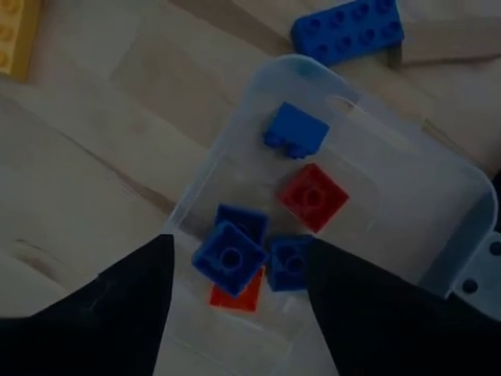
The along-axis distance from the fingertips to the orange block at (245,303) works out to 8.4cm.
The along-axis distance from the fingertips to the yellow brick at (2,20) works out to 13.4cm.
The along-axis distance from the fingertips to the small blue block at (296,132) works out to 10.5cm.
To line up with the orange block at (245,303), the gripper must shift right.
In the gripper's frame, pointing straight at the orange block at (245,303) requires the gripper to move down.
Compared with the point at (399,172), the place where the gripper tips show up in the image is lower.
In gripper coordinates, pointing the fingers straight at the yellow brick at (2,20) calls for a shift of 13.9cm left and 8.1cm up.
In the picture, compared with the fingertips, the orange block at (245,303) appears lower.
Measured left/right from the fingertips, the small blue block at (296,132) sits 4.1cm right.
